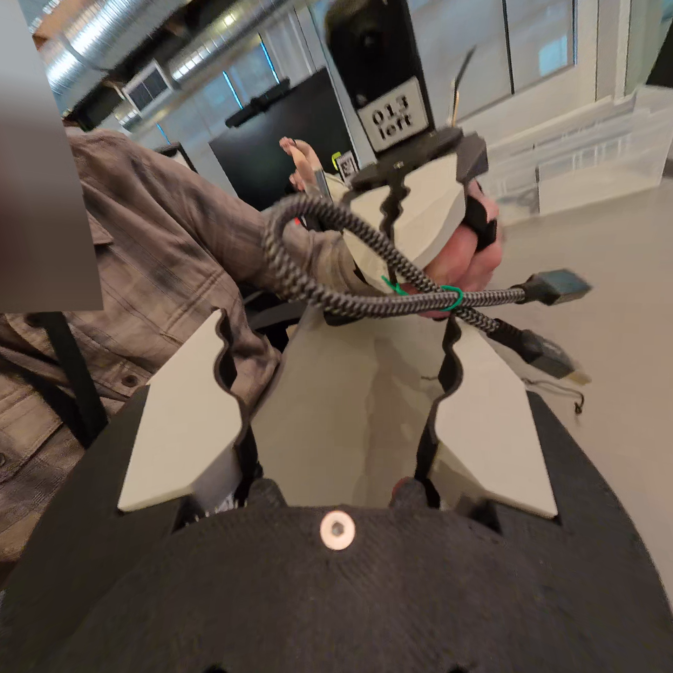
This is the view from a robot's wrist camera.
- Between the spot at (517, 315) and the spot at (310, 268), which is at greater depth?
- the spot at (310, 268)
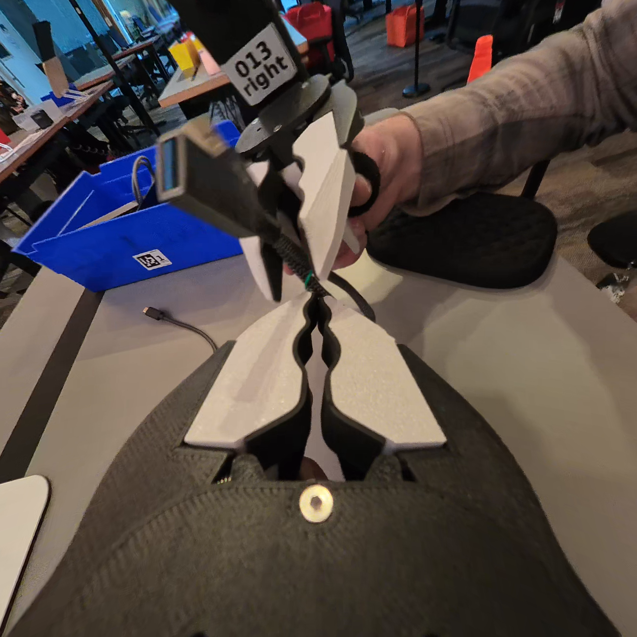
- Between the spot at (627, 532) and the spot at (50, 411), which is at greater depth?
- the spot at (50, 411)
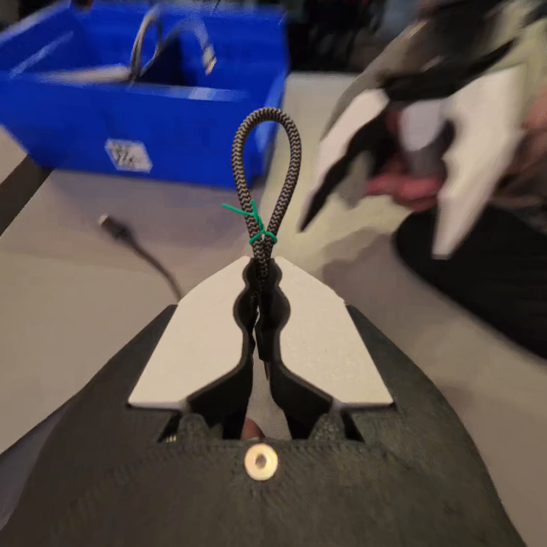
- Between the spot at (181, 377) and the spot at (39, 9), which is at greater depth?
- the spot at (39, 9)
